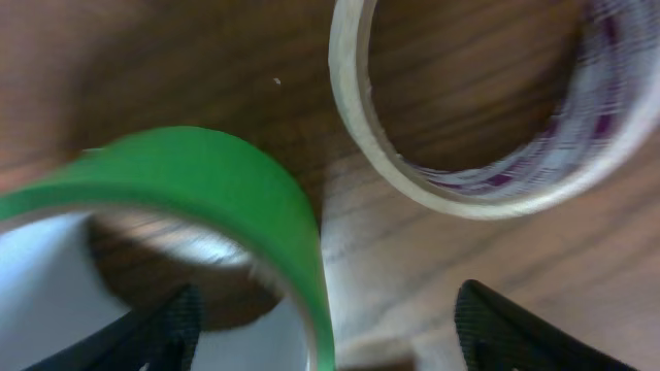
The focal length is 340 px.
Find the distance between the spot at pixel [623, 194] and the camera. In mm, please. approximately 127 millimeters
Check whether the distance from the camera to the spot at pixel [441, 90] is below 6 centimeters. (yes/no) no
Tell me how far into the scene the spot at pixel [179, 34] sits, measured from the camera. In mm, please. approximately 94 millimeters
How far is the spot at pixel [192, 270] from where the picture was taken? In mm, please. approximately 121 millimeters
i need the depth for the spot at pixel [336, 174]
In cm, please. approximately 11.3 centimeters
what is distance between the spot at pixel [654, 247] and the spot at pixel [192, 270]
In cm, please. approximately 18.6 centimeters
